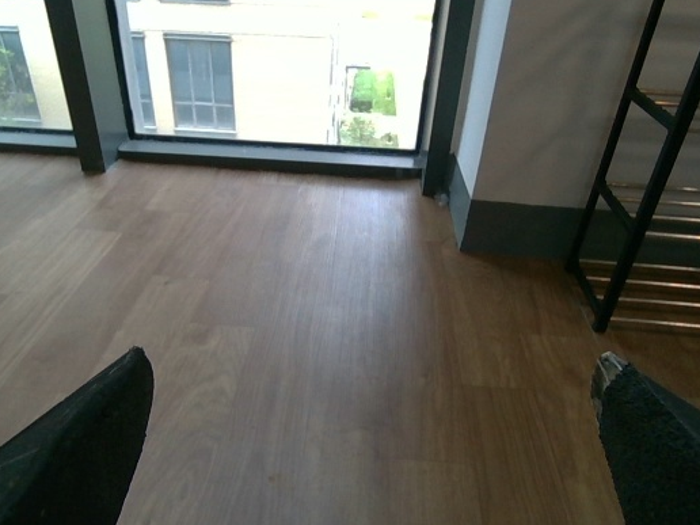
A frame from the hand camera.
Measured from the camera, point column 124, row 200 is 47.7 inches away.
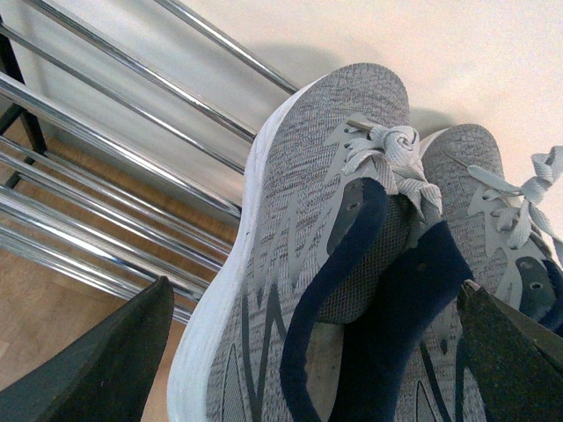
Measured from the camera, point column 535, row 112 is 10.9 inches away.
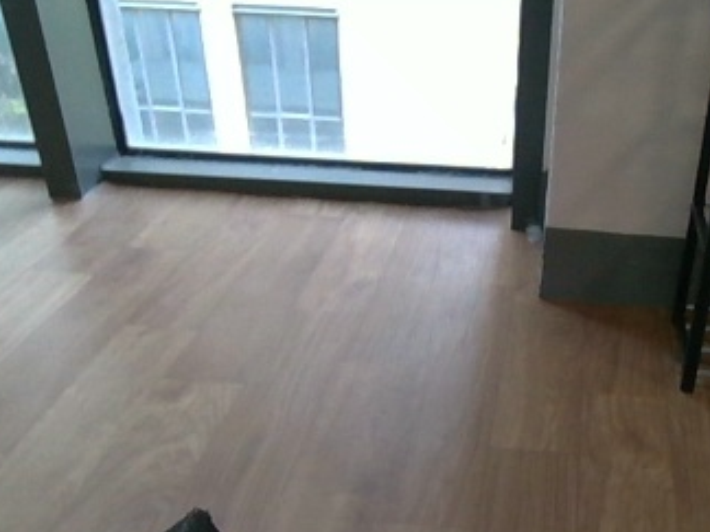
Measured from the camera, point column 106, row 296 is 50.1 inches away.
